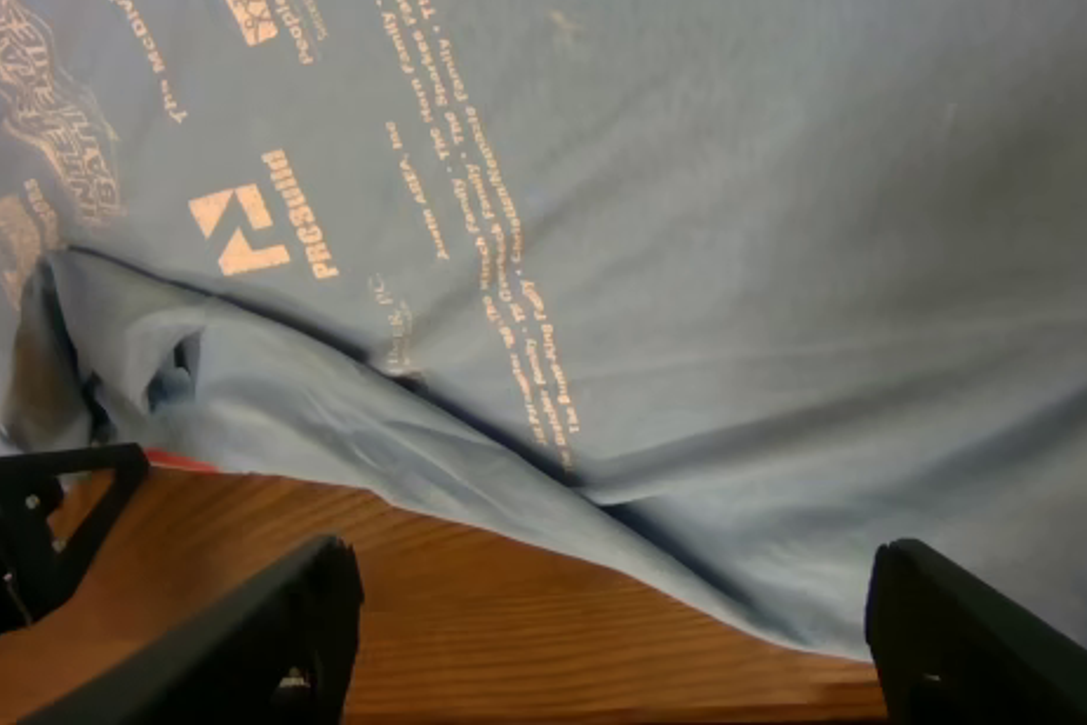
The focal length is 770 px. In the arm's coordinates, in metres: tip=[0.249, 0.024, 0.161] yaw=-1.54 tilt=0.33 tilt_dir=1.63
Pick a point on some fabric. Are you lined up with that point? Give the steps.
Fabric: pixel (737, 229)
Going straight down, the gripper lands at: (794, 189)
Gap right in the image ≈ -0.017 m
Gap up in the image ≈ -0.015 m
Image right, in the arm's axes = (cos(yaw), sin(yaw)) = (cos(-1.54), sin(-1.54)) = (0.031, -1.000)
Image up, in the arm's axes = (-sin(yaw), cos(yaw)) = (1.000, 0.031)
Move = gap right * image right + gap up * image up = -0.017 * (0.031, -1.000) + (-0.015) * (1.000, 0.031) = (-0.016, 0.017) m
Goal = tip + move = (0.249, 0.024) + (-0.016, 0.017) = (0.233, 0.041) m
Distance to move = sqrt((-0.016)^2 + 0.017^2) = 0.023 m
Lined up (within 0.02 m)? 0.023 >= 0.02, so no
